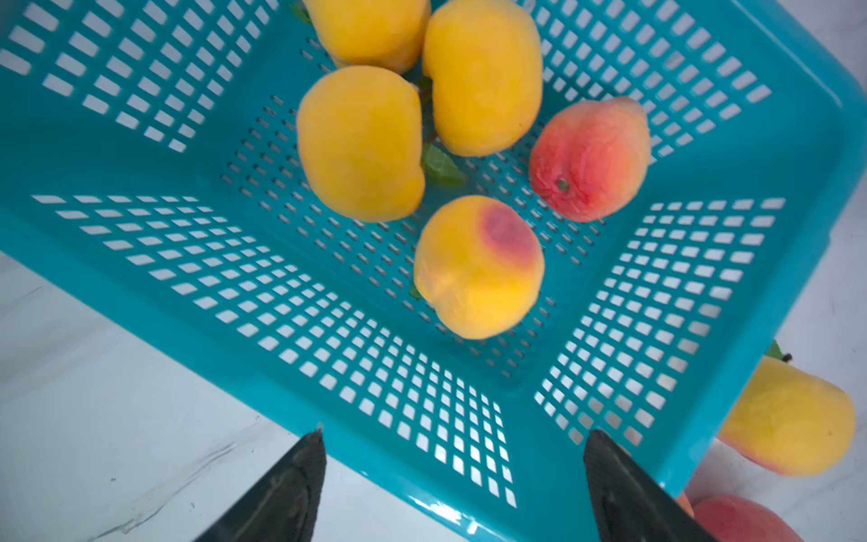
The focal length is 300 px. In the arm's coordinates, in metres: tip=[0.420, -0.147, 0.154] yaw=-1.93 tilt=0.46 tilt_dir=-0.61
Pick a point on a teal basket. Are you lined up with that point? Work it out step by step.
Teal basket: at (160, 209)
Going straight down, the gripper lands at: (426, 340)
Error right in the image ≈ -0.148 m
Error up in the image ≈ 0.082 m
Image right, in the arm's axes = (cos(yaw), sin(yaw)) = (cos(-1.93), sin(-1.93)) = (-0.352, -0.936)
Image up, in the arm's axes = (-sin(yaw), cos(yaw)) = (0.936, -0.352)
Move = error right * image right + error up * image up = -0.148 * (-0.352, -0.936) + 0.082 * (0.936, -0.352) = (0.129, 0.110) m
New position = tip + move = (0.420, -0.147) + (0.129, 0.110) = (0.549, -0.037) m
Distance to move = sqrt(0.129^2 + 0.110^2) = 0.170 m
Lined up (within 0.02 m)? 0.170 >= 0.02, so no
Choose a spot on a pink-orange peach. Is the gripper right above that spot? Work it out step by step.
Pink-orange peach: at (591, 151)
Going straight down, the gripper lands at: (426, 340)
Error right in the image ≈ 0.086 m
Error up in the image ≈ 0.109 m
Image right, in the arm's axes = (cos(yaw), sin(yaw)) = (cos(-1.93), sin(-1.93)) = (-0.352, -0.936)
Image up, in the arm's axes = (-sin(yaw), cos(yaw)) = (0.936, -0.352)
Move = error right * image right + error up * image up = 0.086 * (-0.352, -0.936) + 0.109 * (0.936, -0.352) = (0.072, -0.119) m
New position = tip + move = (0.420, -0.147) + (0.072, -0.119) = (0.492, -0.266) m
Distance to move = sqrt(0.072^2 + (-0.119)^2) = 0.139 m
Lined up (within 0.02 m)? 0.139 >= 0.02, so no
